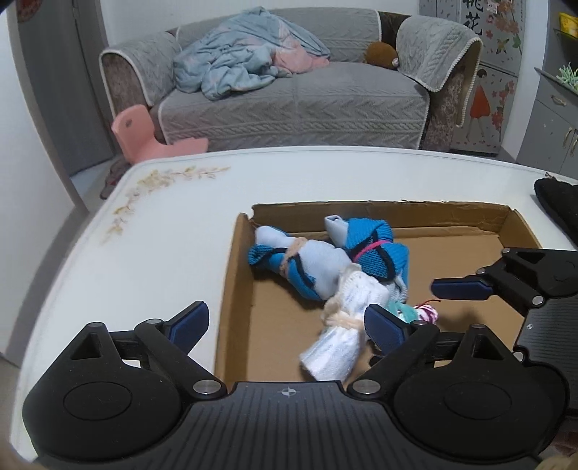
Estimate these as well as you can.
* **the white table seen at column 152, row 239 depth value:** 0.324 m
* **the shallow cardboard box seen at column 426, row 212 depth value:** 0.273 m
* **the pale blue sock roll seen at column 307, row 260 depth value:** 0.224 m
* **the bright blue sock roll seen at column 376, row 250 depth value:** 0.227 m
* **the pink chair seen at column 145, row 134 depth value:** 0.946 m
